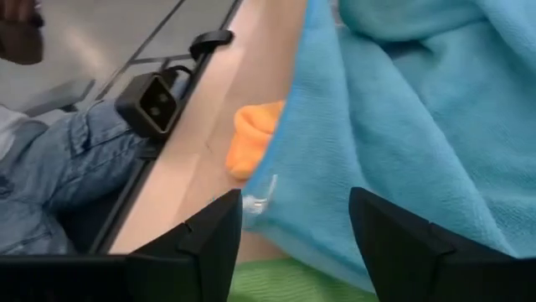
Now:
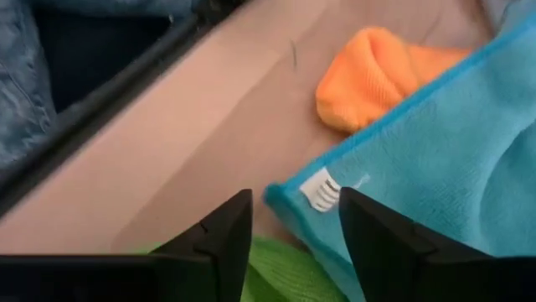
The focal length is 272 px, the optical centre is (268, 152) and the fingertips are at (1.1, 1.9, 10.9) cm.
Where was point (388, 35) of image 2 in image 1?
[252, 107]
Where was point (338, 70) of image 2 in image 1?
[237, 142]
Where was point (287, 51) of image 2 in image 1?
[204, 149]
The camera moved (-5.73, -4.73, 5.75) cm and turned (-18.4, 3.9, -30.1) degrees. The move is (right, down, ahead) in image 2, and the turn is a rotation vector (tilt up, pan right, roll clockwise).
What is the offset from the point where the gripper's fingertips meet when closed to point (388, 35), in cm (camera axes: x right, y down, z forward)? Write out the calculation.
Same point in image 1: (252, 107)
Lens distortion: small
With the camera's turn undone = (252, 107) rotated by (18.4, -3.9, 30.1) degrees = (283, 5)
Parallax in x = 283 - 388 = -105 px
Pixels from centre = 283 - 268 = 15 px
Depth = (focal length × move right - pixels from centre × move ahead) / parallax = (272 × (-5.73) - 15 × 5.75) / (-105) = (-1558.56 - 86.25) / (-105) = -1644.81 / (-105) = 15.7 cm
Right of the camera = (x - centre x) × depth / focal length = (388 - 268) × 15.7 / 272 = 6.9 cm
Down from the camera = (y - centre y) × depth / focal length = (35 - 152) × 15.7 / 272 = -6.8 cm
Offset = (right, down, depth) - fingertips = (6.9, -6.8, 15.7) - (1.1, 1.9, 10.9) = (5.8, -8.7, 4.8) cm
Between the fingers? no
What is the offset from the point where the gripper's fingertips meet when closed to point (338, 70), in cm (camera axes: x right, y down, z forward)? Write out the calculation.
Same point in image 1: (237, 142)
Lens distortion: small
With the camera's turn undone = (237, 142) rotated by (18.4, -3.9, 30.1) degrees = (250, 33)
Parallax in x = 250 - 338 = -88 px
Pixels from centre = 250 - 268 = -18 px
Depth = (focal length × move right - pixels from centre × move ahead) / parallax = (272 × (-5.73) - (-18) × 5.75) / (-88) = (-1558.56 - (-103.5)) / (-88) = -1455.06 / (-88) = 16.5 cm
Right of the camera = (x - centre x) × depth / focal length = (338 - 268) × 16.5 / 272 = 4.2 cm
Down from the camera = (y - centre y) × depth / focal length = (70 - 152) × 16.5 / 272 = -5.0 cm
Offset = (right, down, depth) - fingertips = (4.2, -5.0, 16.5) - (1.1, 1.9, 10.9) = (3.1, -6.9, 5.6) cm
Between the fingers? no
